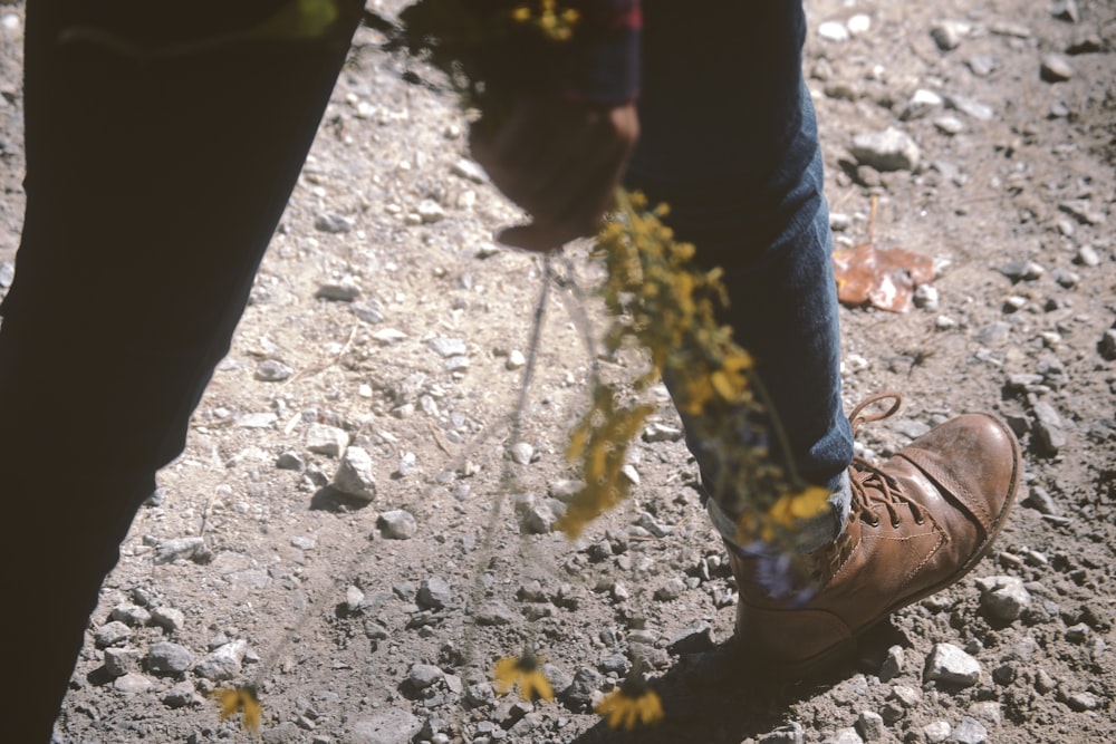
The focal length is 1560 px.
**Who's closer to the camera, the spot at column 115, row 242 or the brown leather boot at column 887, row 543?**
The spot at column 115, row 242

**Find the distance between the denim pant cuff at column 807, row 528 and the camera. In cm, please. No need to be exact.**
About 108 centimetres

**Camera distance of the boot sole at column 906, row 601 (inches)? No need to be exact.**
About 47 inches

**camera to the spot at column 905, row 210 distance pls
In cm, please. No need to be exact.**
About 159 centimetres

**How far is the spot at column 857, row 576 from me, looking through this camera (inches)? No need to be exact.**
About 45 inches

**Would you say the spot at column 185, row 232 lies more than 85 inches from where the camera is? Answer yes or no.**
No

